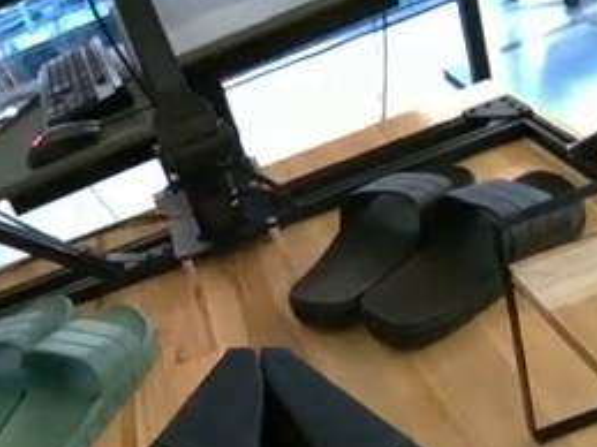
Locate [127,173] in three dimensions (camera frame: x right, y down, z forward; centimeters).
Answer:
(-26.4, -7.6, 113.3)

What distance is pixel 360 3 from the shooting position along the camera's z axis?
1.160 m

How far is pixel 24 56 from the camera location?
11.519ft

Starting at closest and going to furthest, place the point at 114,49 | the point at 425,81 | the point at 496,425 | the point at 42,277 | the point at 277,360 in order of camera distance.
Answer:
1. the point at 277,360
2. the point at 496,425
3. the point at 42,277
4. the point at 114,49
5. the point at 425,81

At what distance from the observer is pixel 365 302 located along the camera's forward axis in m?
0.677

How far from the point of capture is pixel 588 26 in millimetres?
3484

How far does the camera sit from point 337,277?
716 mm

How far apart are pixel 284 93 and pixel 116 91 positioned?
225.6 centimetres

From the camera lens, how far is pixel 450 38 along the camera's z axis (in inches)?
137.07

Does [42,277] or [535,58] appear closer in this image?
[42,277]

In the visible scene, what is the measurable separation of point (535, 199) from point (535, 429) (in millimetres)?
242

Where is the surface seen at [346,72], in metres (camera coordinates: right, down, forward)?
(0.201, -0.666, 3.407)

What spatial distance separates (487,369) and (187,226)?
417mm

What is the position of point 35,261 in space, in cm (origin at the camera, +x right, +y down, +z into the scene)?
(-35.1, 5.1, 96.2)

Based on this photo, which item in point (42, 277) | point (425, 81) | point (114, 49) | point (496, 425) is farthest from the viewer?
point (425, 81)

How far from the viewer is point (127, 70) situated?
49.79 inches

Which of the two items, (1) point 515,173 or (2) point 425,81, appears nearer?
(1) point 515,173

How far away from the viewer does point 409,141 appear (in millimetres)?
941

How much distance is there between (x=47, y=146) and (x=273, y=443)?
112.0cm

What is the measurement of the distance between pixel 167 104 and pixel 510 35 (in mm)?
3116

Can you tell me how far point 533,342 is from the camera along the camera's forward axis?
617 millimetres

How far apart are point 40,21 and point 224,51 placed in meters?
2.692

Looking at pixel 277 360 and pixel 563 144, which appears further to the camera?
pixel 563 144
